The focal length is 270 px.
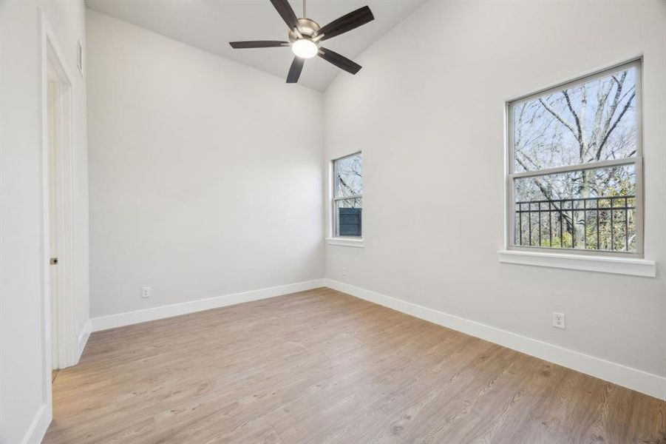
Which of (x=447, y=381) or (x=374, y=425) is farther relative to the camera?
(x=447, y=381)

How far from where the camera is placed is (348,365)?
2.23 meters

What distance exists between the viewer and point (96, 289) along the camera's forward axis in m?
2.98

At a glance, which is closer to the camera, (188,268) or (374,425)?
(374,425)

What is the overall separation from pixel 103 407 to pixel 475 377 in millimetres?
2584

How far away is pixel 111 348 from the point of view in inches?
101

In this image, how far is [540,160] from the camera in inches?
93.5

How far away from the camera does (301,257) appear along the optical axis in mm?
4582

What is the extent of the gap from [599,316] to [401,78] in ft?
10.3

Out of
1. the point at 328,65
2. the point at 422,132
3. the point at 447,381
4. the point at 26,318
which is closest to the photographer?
the point at 26,318

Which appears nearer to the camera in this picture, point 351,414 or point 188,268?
point 351,414

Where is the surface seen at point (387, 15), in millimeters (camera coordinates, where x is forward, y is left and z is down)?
(3348, -681, -2571)

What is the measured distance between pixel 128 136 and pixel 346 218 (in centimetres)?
314

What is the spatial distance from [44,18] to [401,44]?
3.35m

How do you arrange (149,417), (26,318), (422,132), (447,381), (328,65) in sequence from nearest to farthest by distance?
(26,318)
(149,417)
(447,381)
(422,132)
(328,65)

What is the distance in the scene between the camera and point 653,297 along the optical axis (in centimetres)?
178

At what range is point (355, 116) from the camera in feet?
13.8

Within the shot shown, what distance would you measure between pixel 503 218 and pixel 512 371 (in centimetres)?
128

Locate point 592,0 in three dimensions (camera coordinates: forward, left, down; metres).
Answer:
(1.98, -1.91, -1.63)

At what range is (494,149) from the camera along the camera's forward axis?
256cm

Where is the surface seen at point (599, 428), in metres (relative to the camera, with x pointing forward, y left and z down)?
(1.53, -1.51, 1.17)

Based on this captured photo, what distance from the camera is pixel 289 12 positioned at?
209 cm

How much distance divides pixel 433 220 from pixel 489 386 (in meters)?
1.68
